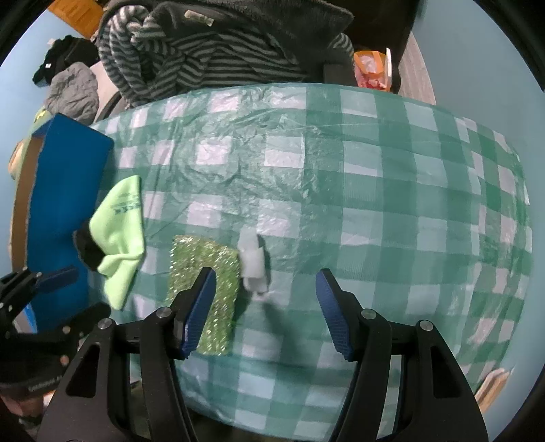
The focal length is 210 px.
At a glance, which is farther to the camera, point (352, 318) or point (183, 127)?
point (183, 127)

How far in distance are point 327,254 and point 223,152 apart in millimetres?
131

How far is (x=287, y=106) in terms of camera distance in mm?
181

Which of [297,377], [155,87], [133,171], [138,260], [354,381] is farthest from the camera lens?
[155,87]

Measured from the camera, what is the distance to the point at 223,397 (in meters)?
0.165

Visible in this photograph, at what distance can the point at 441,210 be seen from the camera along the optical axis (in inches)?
5.45

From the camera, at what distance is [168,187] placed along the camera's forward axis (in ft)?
0.661

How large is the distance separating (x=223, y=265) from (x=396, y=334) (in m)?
0.130

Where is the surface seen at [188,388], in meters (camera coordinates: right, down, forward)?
(-0.088, 0.197, 0.174)

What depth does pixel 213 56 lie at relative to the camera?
0.321 m

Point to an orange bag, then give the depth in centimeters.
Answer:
(371, 68), 49.8 centimeters

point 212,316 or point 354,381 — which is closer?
point 354,381

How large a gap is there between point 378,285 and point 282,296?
0.081m

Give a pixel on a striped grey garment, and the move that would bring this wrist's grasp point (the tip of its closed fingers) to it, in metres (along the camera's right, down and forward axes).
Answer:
(211, 58), offset (-0.107, -0.365, 0.195)

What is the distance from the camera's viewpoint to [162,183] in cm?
20.4

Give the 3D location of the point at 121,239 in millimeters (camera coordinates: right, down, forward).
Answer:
(-164, 23, 201)

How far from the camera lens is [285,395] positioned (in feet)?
0.499

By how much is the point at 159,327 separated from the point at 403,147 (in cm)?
21.6

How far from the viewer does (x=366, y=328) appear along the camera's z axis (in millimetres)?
65

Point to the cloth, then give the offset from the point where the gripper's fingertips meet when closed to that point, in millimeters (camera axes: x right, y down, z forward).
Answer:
(123, 238), offset (-162, -16, 73)
